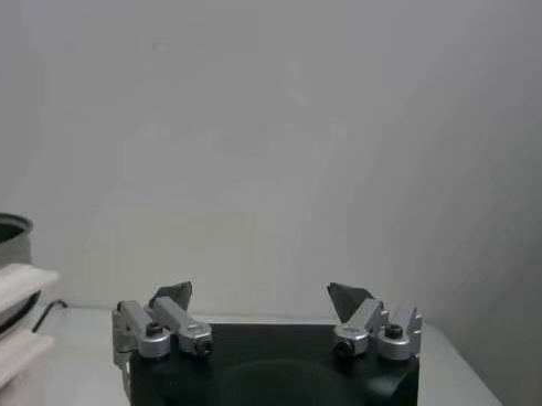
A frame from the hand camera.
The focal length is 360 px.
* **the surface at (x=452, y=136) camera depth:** 59 cm.
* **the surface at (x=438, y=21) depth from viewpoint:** 56 cm.
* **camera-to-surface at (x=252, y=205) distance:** 61 cm.
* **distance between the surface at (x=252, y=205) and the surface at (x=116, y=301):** 31 cm.
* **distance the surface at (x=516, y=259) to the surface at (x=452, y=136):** 23 cm.
